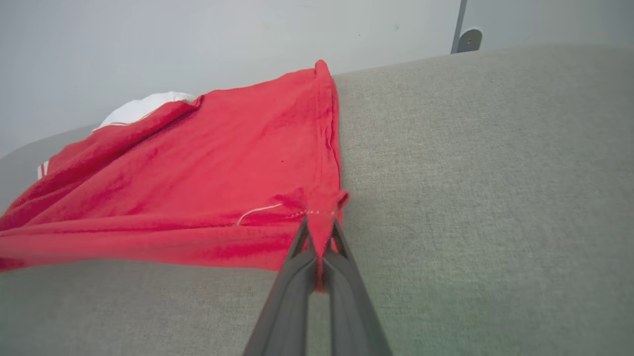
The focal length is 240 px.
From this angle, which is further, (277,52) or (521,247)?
(277,52)

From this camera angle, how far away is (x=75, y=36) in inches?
17.75

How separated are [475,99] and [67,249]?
15.32 inches

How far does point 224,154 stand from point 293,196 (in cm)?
10.8

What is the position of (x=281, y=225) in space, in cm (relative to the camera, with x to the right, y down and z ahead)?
(-2.5, 3.6, 17.9)

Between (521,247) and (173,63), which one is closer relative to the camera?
(521,247)

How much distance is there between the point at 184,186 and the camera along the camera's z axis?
9.20 inches

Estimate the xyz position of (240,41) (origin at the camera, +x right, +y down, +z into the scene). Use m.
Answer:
(-0.143, -0.254, 0.458)

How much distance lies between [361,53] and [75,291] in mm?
525

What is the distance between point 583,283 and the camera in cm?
14.0

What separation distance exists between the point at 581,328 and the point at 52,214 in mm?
430

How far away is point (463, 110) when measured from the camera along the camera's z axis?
23.4 cm

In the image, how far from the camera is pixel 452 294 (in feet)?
0.49

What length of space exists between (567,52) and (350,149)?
284 mm

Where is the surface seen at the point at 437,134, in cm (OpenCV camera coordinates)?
(10.9, -3.8, 22.1)

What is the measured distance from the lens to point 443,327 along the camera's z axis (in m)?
0.14

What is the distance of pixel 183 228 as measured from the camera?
193mm

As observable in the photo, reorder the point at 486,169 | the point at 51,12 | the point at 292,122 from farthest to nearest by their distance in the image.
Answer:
the point at 51,12 > the point at 292,122 > the point at 486,169

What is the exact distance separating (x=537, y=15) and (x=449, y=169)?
0.45 meters

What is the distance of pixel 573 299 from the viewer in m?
0.14

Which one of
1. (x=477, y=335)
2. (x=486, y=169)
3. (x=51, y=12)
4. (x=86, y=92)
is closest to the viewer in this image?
(x=477, y=335)

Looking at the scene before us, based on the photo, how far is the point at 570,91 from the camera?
226 mm

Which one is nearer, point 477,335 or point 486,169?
point 477,335
